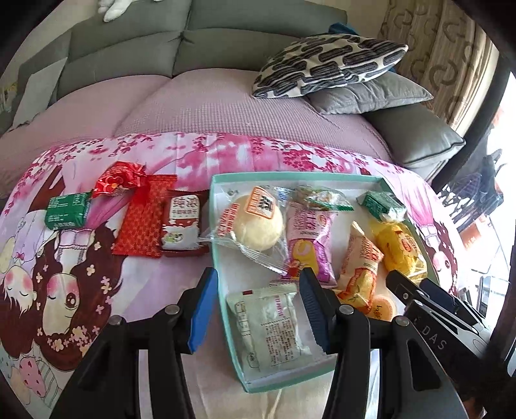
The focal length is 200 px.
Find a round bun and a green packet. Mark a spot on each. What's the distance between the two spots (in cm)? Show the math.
Round bun: at (258, 233), depth: about 16.4 cm
Green packet: at (384, 205), depth: about 23.1 cm
Difference across the image: about 17.6 cm
Depth difference = 23.1 - 16.4 = 6.7 cm
Total distance = sqrt(difference across the image^2 + depth difference^2) = sqrt(17.6^2 + 6.7^2) = 18.8 cm
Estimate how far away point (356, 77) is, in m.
0.335
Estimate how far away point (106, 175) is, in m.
0.184
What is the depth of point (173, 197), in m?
0.204
